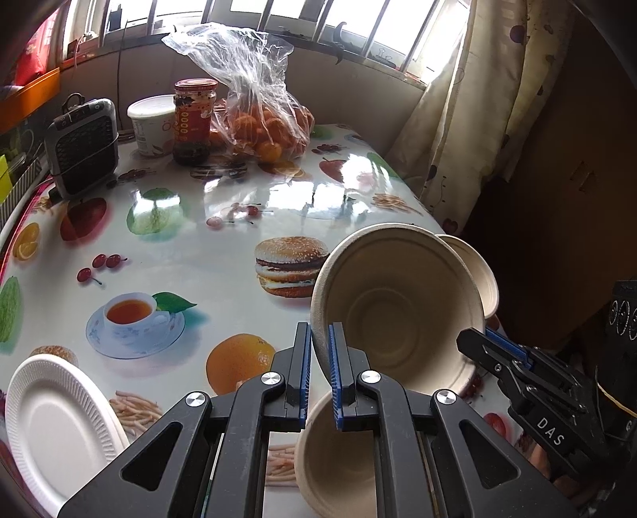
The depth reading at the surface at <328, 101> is 55.1 cm.
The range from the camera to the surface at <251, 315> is 22.1 cm.
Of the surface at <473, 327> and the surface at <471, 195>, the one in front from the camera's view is the surface at <473, 327>.
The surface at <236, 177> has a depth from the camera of 33.9 cm.
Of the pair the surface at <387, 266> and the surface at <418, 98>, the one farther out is the surface at <418, 98>.
